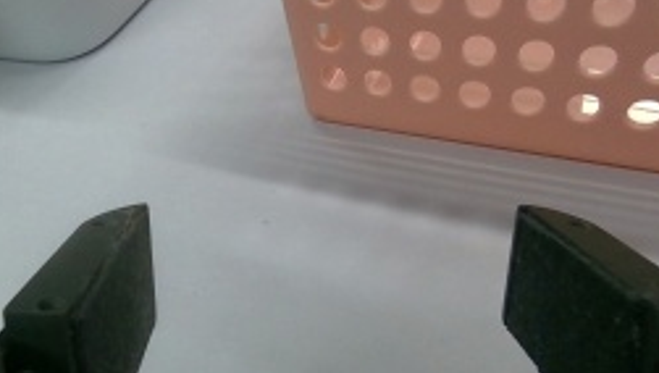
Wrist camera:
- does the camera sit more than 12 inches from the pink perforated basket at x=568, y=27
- Nope.
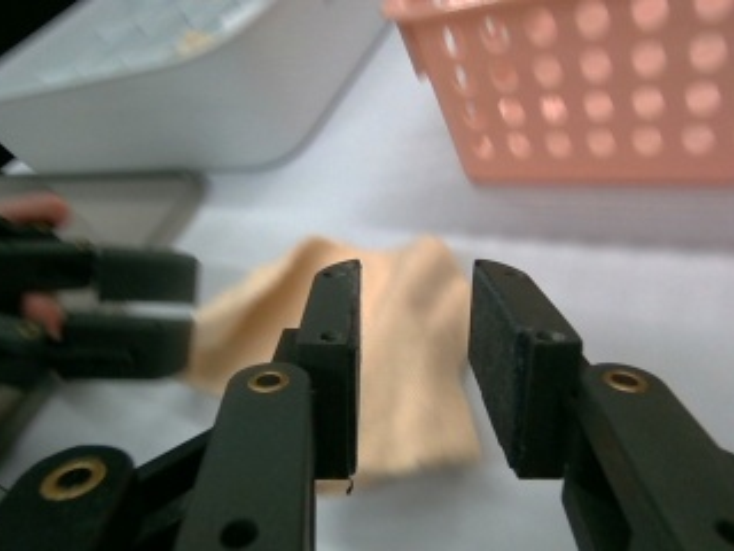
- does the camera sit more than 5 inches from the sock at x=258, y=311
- Yep.
